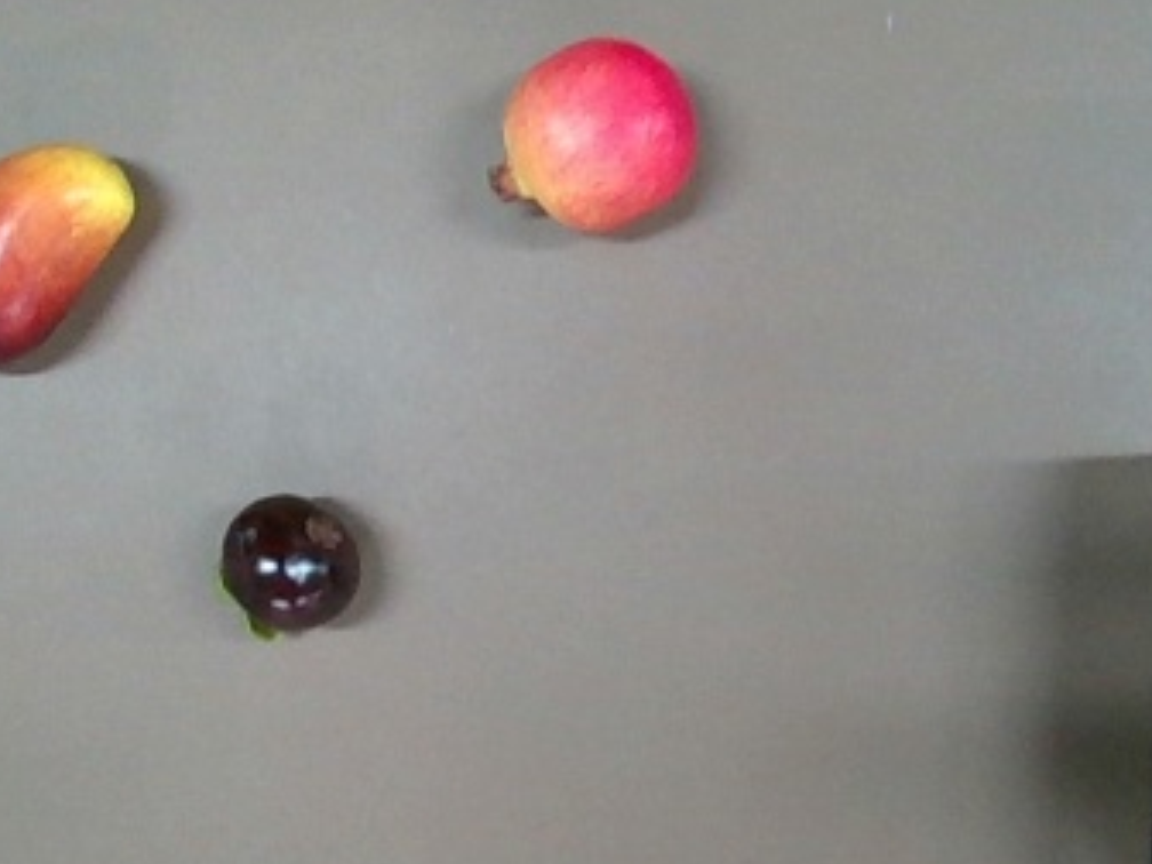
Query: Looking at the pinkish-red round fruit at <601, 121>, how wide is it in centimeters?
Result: 7.8 centimeters
